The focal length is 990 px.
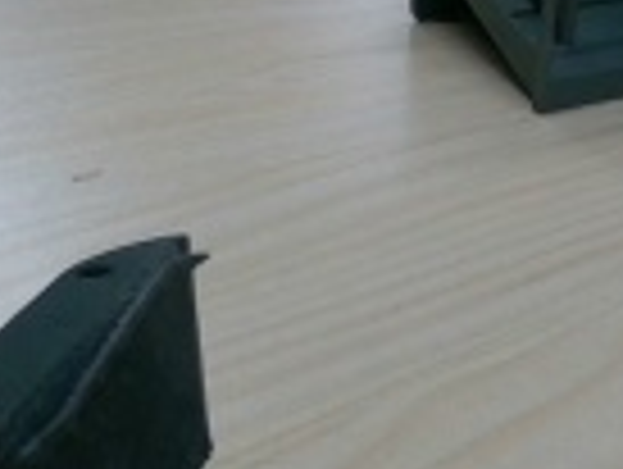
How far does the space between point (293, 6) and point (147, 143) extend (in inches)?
5.10

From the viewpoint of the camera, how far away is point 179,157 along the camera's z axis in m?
0.313

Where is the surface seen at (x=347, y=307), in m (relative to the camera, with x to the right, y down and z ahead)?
(0.010, 0.018, 0.251)

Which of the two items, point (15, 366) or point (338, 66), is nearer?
point (15, 366)

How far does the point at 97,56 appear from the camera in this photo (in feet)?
1.229

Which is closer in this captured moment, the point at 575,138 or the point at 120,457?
the point at 120,457

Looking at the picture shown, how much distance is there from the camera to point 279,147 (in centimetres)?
31.9

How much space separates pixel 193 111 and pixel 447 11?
5.14 inches

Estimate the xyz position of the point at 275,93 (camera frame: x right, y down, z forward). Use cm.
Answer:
(-1.1, -4.9, 35.2)

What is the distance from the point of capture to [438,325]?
24.5 centimetres

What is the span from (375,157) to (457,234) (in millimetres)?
48

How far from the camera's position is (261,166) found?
0.310 m

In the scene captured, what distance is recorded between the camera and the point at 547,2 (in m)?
0.333

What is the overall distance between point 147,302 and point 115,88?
272 mm

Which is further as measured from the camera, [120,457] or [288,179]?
[288,179]

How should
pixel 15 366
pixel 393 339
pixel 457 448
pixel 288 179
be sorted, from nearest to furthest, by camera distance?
pixel 15 366 → pixel 457 448 → pixel 393 339 → pixel 288 179

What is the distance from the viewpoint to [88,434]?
79 millimetres

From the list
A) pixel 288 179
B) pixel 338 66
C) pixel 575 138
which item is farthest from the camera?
pixel 338 66

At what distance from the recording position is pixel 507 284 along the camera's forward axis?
0.259 metres

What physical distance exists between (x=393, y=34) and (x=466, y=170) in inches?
4.39

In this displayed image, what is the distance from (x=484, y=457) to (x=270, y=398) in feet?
0.162

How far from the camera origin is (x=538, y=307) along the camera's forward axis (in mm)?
250

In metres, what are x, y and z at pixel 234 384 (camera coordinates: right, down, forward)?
(-0.016, 0.034, 0.229)
